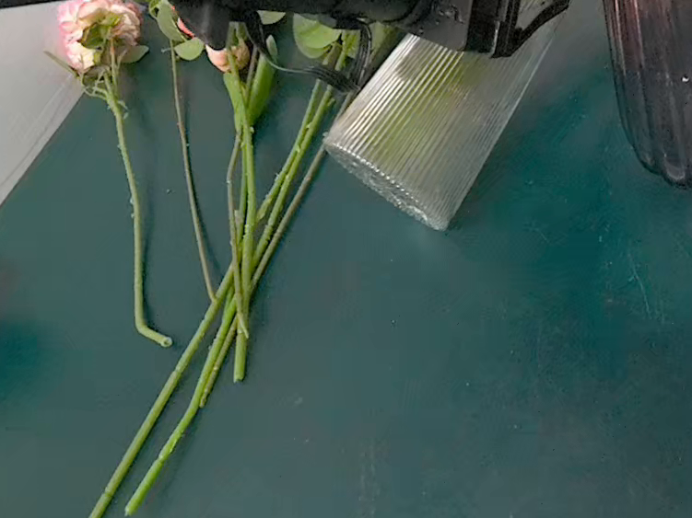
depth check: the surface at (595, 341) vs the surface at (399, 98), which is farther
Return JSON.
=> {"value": "surface at (399, 98)"}
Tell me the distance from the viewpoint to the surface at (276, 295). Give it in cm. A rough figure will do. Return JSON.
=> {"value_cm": 46}
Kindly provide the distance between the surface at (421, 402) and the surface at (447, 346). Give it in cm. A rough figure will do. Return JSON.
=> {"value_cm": 3}
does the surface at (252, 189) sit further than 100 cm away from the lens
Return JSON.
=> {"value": false}
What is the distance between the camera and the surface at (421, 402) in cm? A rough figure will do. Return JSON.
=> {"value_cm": 35}
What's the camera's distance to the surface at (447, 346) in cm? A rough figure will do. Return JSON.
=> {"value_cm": 35}
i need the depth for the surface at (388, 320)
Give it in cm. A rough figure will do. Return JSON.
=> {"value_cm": 39}
